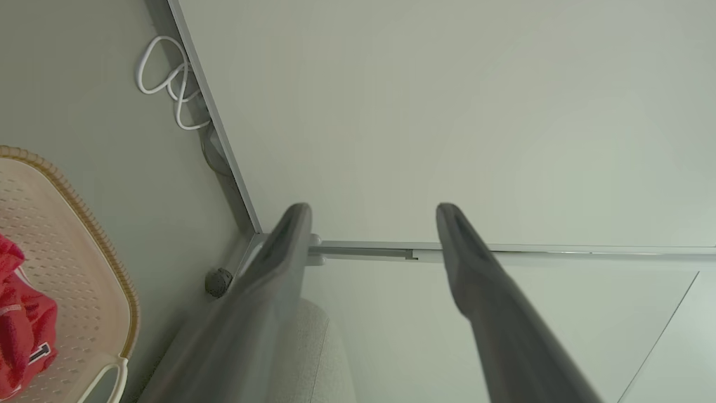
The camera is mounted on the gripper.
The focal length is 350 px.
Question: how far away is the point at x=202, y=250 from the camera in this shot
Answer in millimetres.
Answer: Approx. 838 millimetres

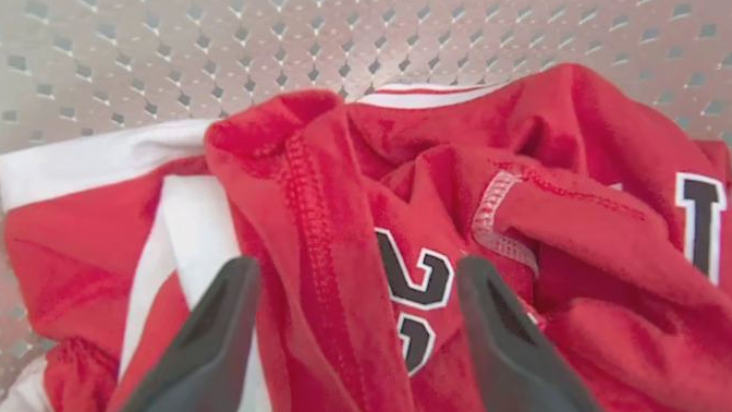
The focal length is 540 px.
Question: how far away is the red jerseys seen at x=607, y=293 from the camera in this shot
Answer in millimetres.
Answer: Approx. 150 millimetres

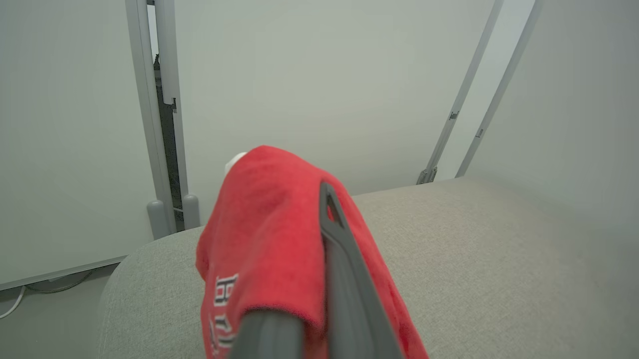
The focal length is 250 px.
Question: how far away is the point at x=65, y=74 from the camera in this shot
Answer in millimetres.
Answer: Approx. 409 millimetres

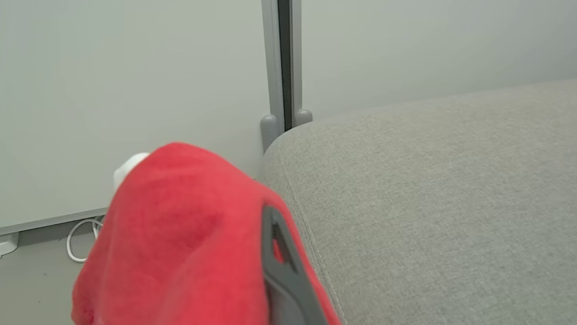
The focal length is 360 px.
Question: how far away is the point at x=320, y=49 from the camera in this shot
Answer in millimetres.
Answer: Approx. 759 millimetres

